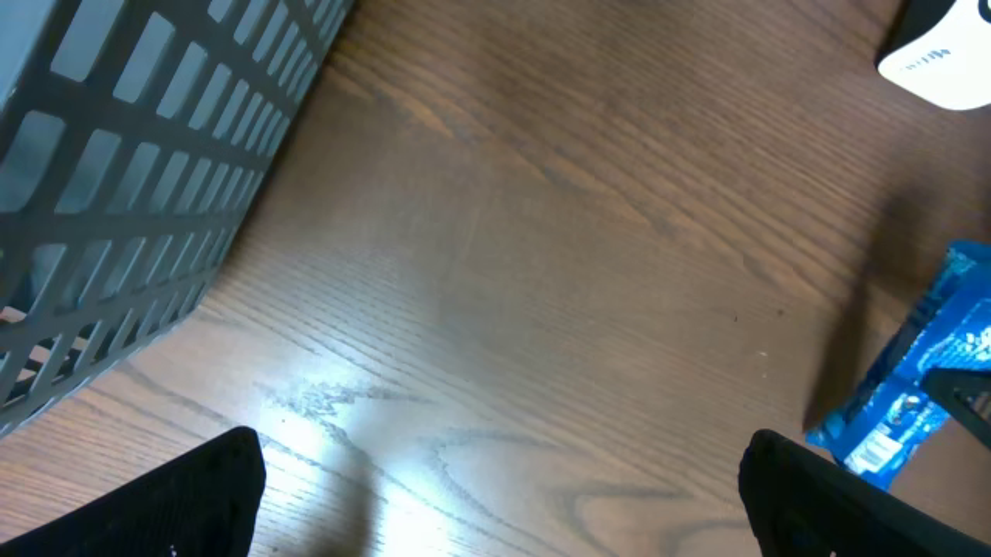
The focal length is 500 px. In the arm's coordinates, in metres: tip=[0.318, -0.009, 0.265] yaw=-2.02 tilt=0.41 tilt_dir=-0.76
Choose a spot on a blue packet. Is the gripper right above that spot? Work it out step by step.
Blue packet: at (872, 432)
Spot straight below the gripper: (446, 301)
Gap right in the image ~ 0.292 m
Gap up in the image ~ -0.085 m
Image right, in the arm's axes = (cos(yaw), sin(yaw)) = (cos(-2.02), sin(-2.02)) = (-0.434, -0.901)
Image up, in the arm's axes = (-sin(yaw), cos(yaw)) = (0.901, -0.434)
Move = gap right * image right + gap up * image up = 0.292 * (-0.434, -0.901) + (-0.085) * (0.901, -0.434) = (-0.203, -0.226) m
Target = tip + move = (0.318, -0.009) + (-0.203, -0.226) = (0.115, -0.235) m
Distance to move = sqrt((-0.203)**2 + (-0.226)**2) = 0.304 m
Lined up (within 0.02 m)? 0.304 >= 0.02, so no
